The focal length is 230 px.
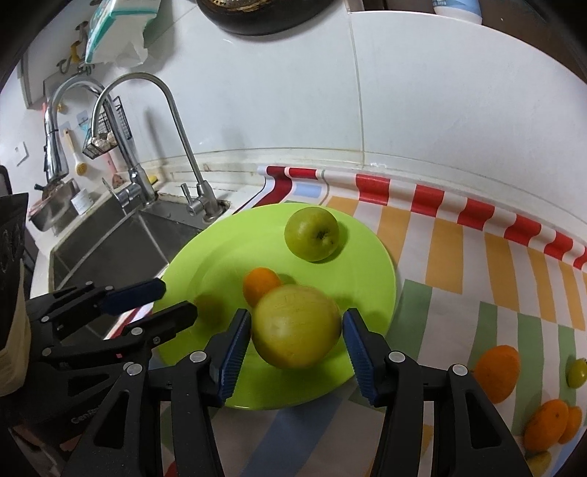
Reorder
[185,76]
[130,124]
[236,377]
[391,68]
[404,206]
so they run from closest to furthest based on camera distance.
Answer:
[236,377]
[391,68]
[404,206]
[185,76]
[130,124]

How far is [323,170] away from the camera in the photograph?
0.918ft

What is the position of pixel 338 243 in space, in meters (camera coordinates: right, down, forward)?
(0.040, -0.008, 0.216)

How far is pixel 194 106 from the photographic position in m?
0.33

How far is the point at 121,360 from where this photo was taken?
0.08 metres

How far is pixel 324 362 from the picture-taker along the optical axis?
0.13 m

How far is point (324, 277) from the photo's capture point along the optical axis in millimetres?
197

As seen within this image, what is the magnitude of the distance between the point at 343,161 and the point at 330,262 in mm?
152

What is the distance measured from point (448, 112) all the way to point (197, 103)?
1.294 ft

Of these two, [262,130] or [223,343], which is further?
[262,130]

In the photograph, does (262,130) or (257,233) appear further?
(262,130)

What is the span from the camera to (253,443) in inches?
4.22

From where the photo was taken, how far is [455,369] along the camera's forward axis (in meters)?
0.06

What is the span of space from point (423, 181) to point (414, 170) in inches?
0.77

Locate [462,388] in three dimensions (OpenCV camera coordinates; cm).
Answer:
(5.7, 4.7, 5.1)

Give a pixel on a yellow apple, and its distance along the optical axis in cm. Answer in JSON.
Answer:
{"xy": [295, 325], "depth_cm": 10.4}

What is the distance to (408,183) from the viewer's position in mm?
232
